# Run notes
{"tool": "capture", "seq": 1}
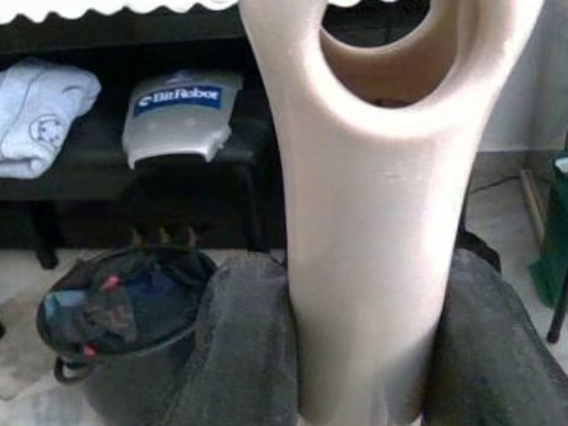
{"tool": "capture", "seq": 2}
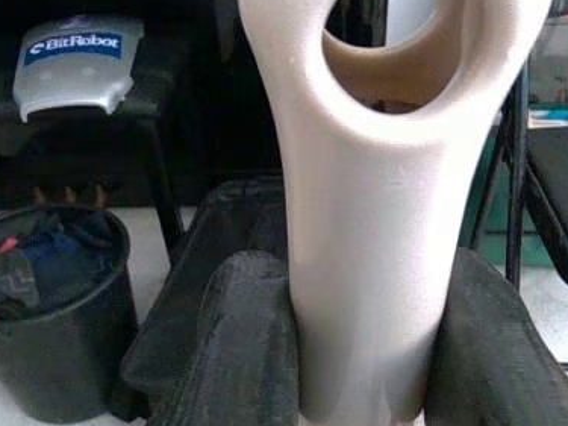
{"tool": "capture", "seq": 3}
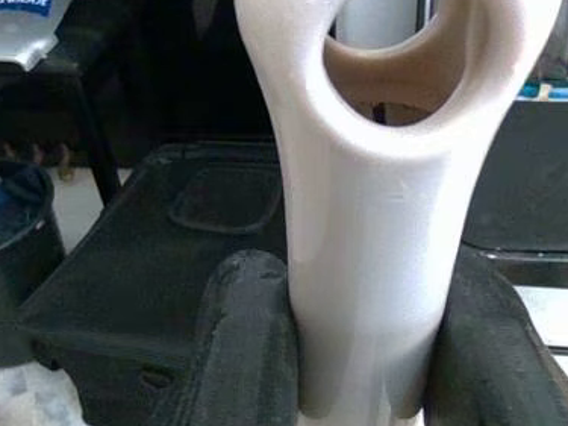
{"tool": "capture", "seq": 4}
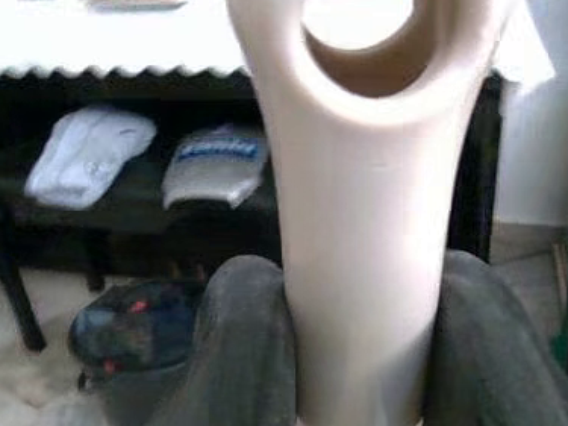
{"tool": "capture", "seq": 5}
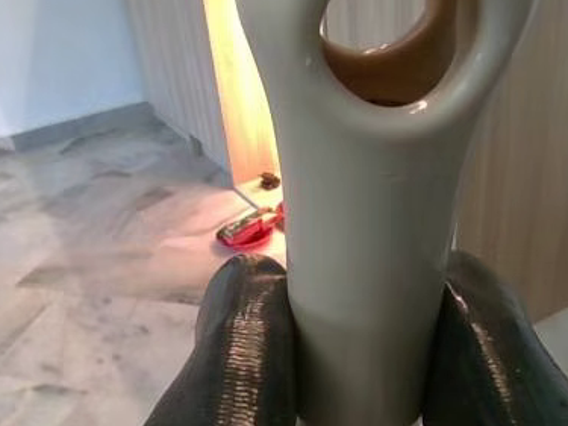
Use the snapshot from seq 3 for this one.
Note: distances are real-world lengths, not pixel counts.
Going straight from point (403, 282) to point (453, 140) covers 2 centimetres.
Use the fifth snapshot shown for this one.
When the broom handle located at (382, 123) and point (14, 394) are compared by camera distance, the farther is point (14, 394).
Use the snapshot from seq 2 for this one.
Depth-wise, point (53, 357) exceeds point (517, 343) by 80 centimetres.
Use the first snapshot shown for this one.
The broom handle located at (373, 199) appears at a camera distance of 7 centimetres.
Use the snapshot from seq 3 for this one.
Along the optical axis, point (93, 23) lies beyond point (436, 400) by 90 centimetres.
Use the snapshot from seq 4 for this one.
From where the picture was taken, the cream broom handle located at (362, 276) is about 7 centimetres away.
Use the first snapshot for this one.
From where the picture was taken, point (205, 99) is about 97 centimetres away.
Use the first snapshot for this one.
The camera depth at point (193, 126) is 93 centimetres.
